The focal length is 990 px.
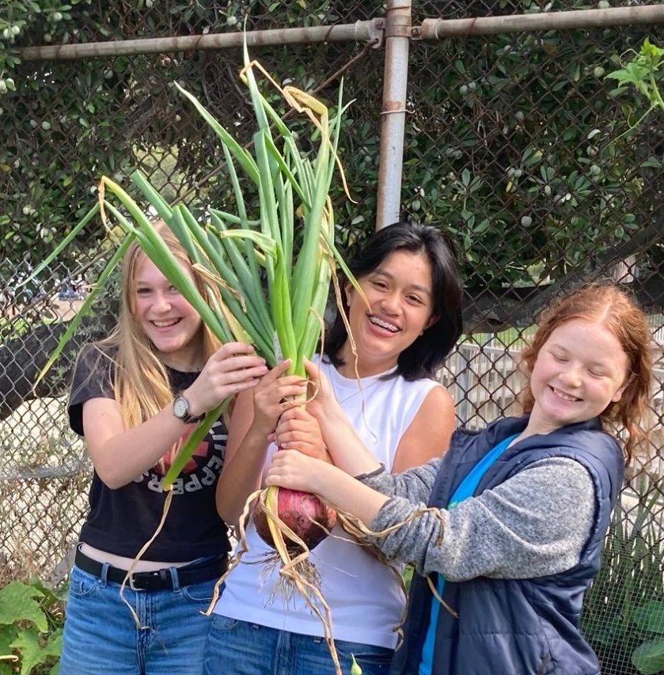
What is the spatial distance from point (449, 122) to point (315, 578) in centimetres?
160

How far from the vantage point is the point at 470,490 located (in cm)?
184

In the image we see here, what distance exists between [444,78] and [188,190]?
96 cm

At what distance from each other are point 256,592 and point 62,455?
1891 mm

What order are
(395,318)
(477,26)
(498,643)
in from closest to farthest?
(498,643), (395,318), (477,26)

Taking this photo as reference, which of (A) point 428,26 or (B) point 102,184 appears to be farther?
(A) point 428,26

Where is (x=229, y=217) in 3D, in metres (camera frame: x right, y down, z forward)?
(-0.19, -0.23, 1.85)

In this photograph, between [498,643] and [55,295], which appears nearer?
[498,643]

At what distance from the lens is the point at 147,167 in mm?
3461

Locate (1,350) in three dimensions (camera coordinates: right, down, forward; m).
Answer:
(-1.27, 0.05, 3.77)

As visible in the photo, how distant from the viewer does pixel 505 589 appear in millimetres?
1699

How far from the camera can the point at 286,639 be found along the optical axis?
1.91 metres

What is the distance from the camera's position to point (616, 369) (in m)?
1.78

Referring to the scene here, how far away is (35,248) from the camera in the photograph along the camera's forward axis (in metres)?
3.65

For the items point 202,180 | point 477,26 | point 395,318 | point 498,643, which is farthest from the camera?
point 202,180

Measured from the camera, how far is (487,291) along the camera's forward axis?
2996mm

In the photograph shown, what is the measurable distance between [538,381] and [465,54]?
4.61 feet

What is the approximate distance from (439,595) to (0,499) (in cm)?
241

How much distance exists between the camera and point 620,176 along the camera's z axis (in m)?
2.78

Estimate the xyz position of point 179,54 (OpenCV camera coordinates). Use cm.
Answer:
(-51, -95, 329)

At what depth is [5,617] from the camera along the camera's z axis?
3087 millimetres

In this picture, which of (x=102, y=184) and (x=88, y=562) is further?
(x=88, y=562)

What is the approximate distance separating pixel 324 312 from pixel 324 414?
0.22 meters
